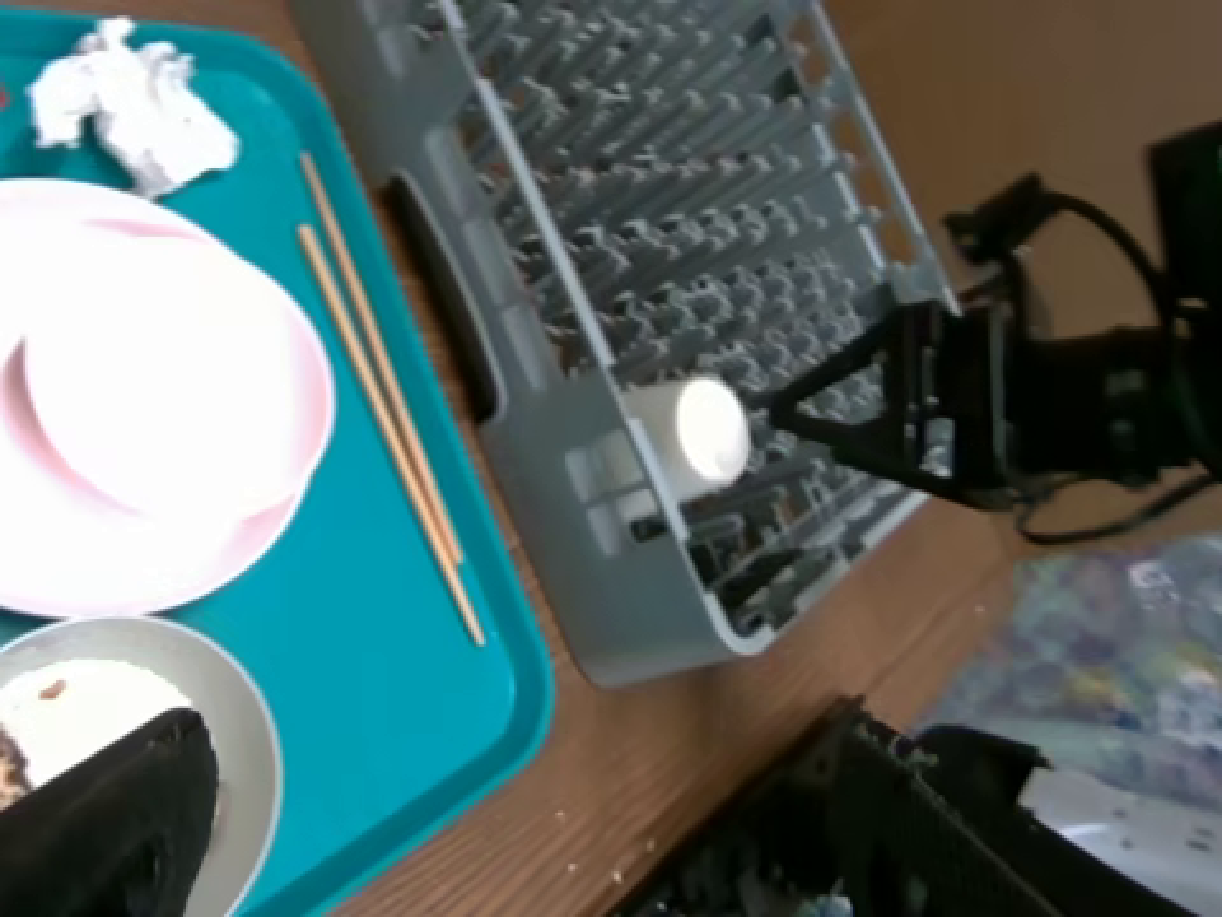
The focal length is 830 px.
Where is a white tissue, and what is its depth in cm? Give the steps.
Pixel: (120, 85)
Endpoints: (51, 61), (222, 168)
Size in the image = sqrt((222 - 51)**2 + (168 - 61)**2) = 202 px
True size ~ 8.5 cm
Depth = focal length * true size / size in the image = 830 * 8.5 / 202 = 34.9 cm
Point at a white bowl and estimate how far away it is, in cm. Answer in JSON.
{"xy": [154, 645], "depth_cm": 31.2}
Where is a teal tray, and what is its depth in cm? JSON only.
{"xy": [413, 711], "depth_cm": 40.2}
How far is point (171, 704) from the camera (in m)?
0.320
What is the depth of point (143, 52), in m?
0.360
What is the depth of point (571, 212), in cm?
53.0
